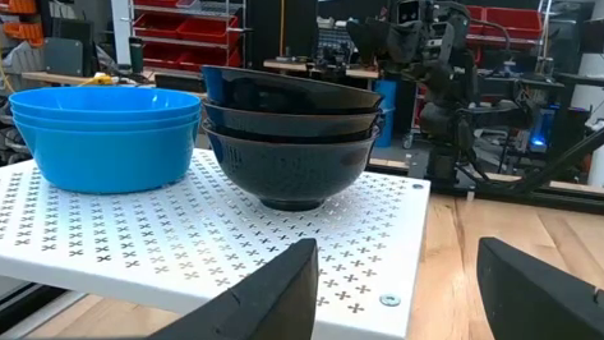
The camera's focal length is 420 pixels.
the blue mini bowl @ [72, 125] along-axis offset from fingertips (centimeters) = 15.3
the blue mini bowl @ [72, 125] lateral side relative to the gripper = left
